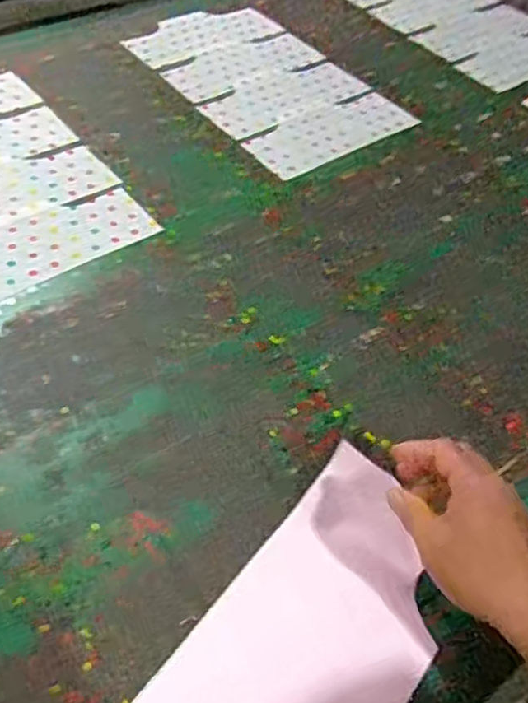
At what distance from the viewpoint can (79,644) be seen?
1.708 ft

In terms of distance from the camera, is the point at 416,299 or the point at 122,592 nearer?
the point at 122,592

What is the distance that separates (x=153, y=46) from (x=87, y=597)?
1034mm

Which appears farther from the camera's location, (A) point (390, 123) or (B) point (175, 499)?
(A) point (390, 123)

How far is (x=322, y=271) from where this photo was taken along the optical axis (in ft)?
2.816

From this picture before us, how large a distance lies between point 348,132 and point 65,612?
0.853 metres

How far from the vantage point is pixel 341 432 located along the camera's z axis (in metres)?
0.683

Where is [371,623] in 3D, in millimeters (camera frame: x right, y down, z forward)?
(92, 232, 552)

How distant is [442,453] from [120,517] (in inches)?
11.64

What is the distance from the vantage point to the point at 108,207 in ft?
2.967

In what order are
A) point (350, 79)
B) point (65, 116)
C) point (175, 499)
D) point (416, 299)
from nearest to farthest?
point (175, 499), point (416, 299), point (65, 116), point (350, 79)

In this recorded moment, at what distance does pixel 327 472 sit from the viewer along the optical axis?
0.599 metres

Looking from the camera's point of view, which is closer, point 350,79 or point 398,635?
point 398,635

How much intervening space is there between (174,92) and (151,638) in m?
0.902

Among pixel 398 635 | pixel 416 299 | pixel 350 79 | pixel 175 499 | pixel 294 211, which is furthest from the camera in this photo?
pixel 350 79

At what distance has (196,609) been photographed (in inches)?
21.49

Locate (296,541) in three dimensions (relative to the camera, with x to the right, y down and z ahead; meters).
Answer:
(0.029, 0.172, 0.588)

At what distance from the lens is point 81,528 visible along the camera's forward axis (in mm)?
587

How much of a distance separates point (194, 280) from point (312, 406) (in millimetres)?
242

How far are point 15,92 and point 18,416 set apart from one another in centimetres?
67.0

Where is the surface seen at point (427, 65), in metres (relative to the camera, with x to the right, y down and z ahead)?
(0.325, -0.570, 1.351)

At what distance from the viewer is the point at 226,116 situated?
43.05 inches

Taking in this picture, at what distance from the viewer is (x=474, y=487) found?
458 millimetres
